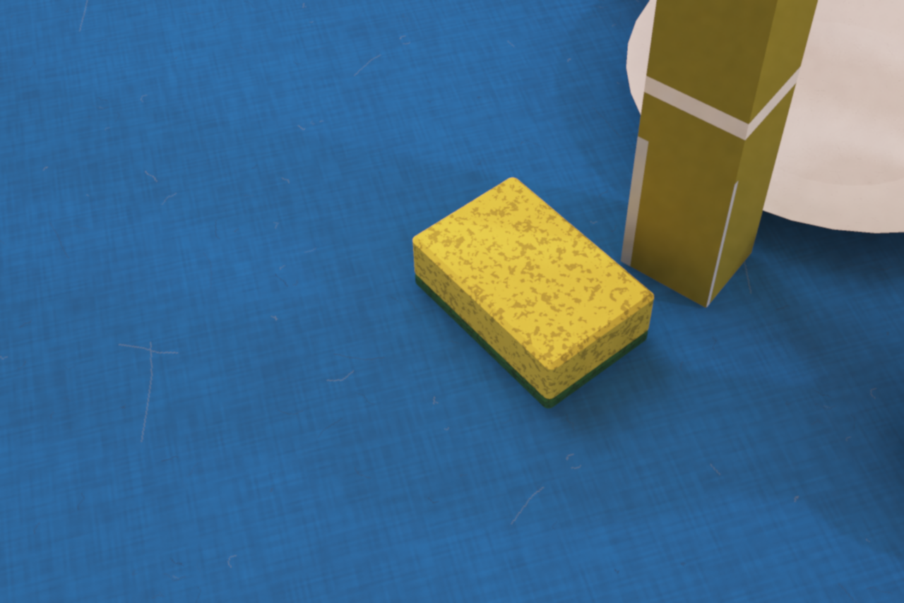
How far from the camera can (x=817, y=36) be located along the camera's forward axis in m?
0.631

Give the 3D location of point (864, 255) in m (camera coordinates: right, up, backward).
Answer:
(0.182, 0.020, -0.547)

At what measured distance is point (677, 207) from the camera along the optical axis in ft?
1.636

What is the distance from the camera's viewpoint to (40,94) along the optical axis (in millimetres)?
621

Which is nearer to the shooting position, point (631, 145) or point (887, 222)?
point (887, 222)

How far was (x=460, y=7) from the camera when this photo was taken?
0.657 m

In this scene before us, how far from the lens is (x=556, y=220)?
52.2cm

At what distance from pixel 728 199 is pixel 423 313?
138 mm

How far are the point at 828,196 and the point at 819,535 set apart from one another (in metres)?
0.166

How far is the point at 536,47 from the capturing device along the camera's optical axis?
63.6cm

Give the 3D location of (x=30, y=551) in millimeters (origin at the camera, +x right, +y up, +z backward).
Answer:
(-158, -94, -465)

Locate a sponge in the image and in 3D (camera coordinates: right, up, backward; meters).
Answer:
(532, 290), at (0.032, 0.004, -0.499)

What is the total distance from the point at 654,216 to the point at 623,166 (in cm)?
7.7

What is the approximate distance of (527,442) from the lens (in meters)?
0.490

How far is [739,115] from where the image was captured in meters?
0.445

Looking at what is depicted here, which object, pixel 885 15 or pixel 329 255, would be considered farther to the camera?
pixel 885 15

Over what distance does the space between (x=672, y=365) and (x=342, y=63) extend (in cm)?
24.0

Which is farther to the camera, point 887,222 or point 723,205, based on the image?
point 887,222
